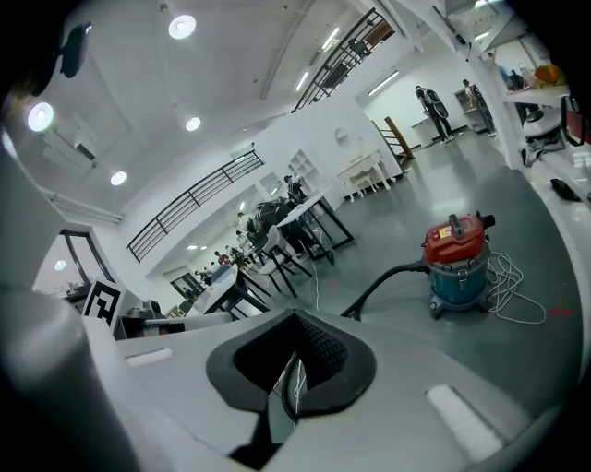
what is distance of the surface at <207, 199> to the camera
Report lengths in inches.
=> 176.4 inches.
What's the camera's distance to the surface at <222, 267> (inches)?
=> 74.0 inches.
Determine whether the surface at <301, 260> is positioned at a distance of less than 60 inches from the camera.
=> Nope.
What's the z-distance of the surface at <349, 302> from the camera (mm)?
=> 1052 millimeters.
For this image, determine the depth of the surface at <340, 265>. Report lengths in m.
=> 1.576 meters.
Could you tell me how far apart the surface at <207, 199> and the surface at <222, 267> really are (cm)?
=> 385.0 centimeters.
